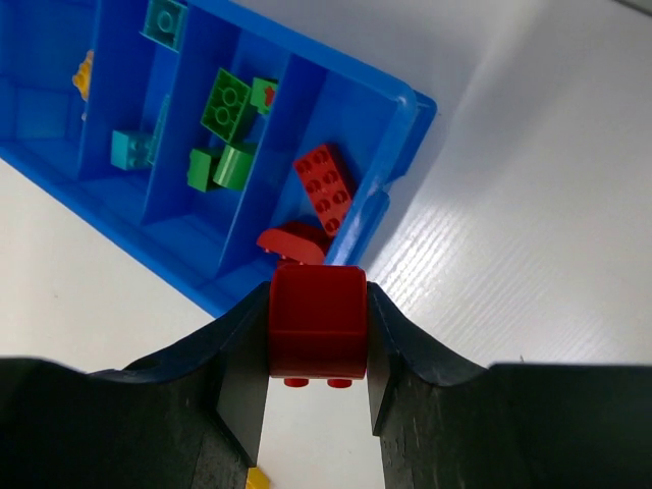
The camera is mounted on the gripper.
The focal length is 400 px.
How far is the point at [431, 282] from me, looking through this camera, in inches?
approximately 12.0 inches
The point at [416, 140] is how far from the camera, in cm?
approximately 26.7 centimetres
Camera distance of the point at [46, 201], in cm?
approximately 48.3 centimetres
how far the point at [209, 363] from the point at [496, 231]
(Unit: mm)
approximately 244 millimetres
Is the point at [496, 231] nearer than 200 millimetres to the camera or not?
no
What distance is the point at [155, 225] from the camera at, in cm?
approximately 34.3 centimetres
